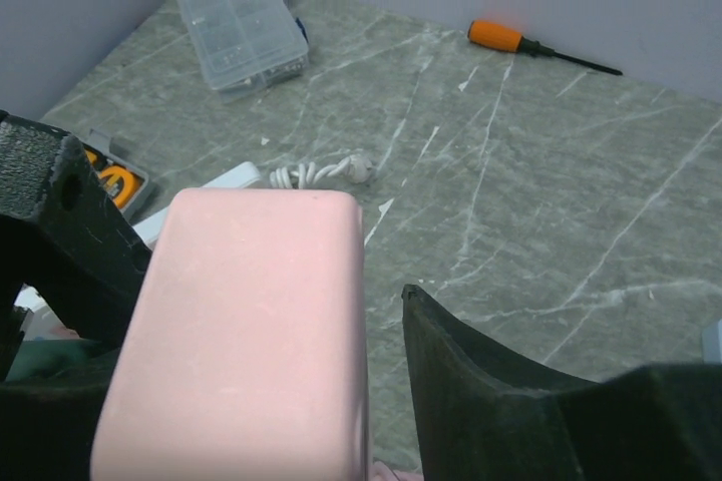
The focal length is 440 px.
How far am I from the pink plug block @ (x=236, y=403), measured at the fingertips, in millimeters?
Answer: 86mm.
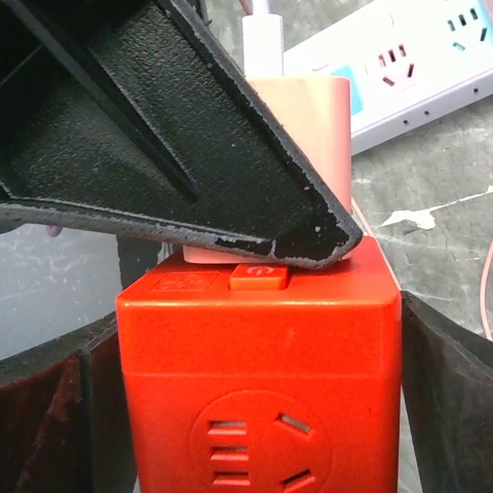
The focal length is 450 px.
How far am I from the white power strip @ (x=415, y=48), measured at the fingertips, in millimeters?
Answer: 185mm.
